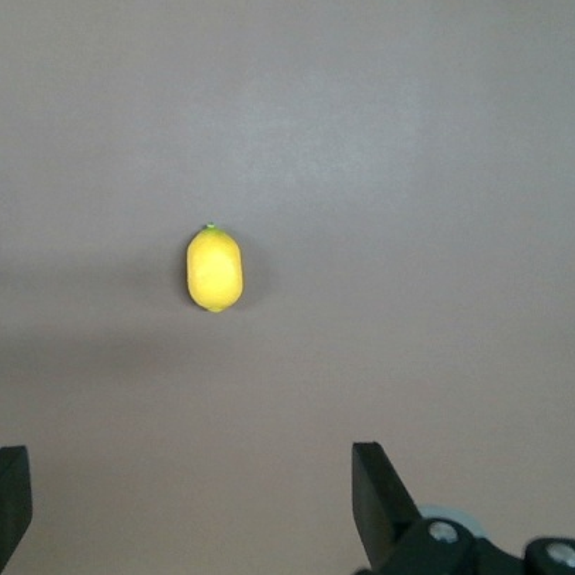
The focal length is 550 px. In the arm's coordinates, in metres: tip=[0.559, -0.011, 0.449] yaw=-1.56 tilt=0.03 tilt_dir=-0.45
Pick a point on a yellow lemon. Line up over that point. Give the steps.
Yellow lemon: at (214, 252)
Where the gripper would land: (208, 277)
Offset right in the image ≈ 0.006 m
Offset up in the image ≈ 0.024 m
Image right, in the arm's axes = (cos(yaw), sin(yaw)) = (cos(-1.56), sin(-1.56)) = (0.011, -1.000)
Image up, in the arm's axes = (-sin(yaw), cos(yaw)) = (1.000, 0.011)
Move = offset right * image right + offset up * image up = 0.006 * (0.011, -1.000) + 0.024 * (1.000, 0.011) = (0.024, -0.006) m
Target = tip + move = (0.559, -0.011) + (0.024, -0.006) = (0.583, -0.017) m
Distance to move = sqrt(0.024^2 + (-0.006)^2) = 0.025 m
Lined up already (within 0.02 m)? 0.025 >= 0.02, so no
